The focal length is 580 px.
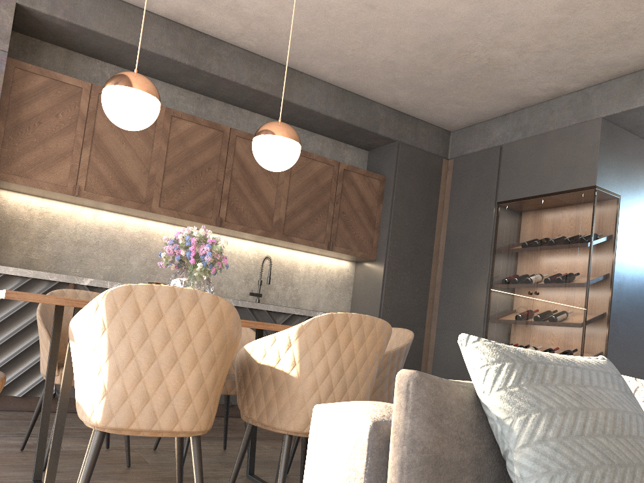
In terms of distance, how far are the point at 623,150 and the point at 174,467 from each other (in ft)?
14.1

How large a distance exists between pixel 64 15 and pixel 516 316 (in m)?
4.28

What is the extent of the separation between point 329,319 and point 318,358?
0.46ft

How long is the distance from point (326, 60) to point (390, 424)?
427 cm

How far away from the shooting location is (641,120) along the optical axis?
4.72 meters

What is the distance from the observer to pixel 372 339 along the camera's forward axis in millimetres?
2067

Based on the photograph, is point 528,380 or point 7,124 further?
point 7,124

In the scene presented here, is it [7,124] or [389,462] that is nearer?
[389,462]

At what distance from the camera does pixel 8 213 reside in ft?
14.4

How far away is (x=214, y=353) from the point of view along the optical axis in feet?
5.73

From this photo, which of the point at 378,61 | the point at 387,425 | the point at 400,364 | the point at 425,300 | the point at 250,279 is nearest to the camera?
the point at 387,425

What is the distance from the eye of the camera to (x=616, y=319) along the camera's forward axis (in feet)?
15.5

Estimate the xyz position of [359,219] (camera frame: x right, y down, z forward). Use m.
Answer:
(0.36, -0.21, 5.69)

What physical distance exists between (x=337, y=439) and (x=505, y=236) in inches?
175

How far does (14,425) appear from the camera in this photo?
333 centimetres

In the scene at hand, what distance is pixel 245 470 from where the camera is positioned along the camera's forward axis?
2898mm

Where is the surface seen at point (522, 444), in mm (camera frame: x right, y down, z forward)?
(386, 390, 1074)

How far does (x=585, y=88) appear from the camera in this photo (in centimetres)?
494

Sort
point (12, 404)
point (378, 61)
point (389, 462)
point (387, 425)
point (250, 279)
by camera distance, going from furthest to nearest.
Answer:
point (250, 279) → point (378, 61) → point (12, 404) → point (387, 425) → point (389, 462)

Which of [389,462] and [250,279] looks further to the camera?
[250,279]

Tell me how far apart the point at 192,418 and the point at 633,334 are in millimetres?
4368

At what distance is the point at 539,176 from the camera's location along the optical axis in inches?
203

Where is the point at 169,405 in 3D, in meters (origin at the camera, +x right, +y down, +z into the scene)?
(-0.45, 0.49, 1.69)
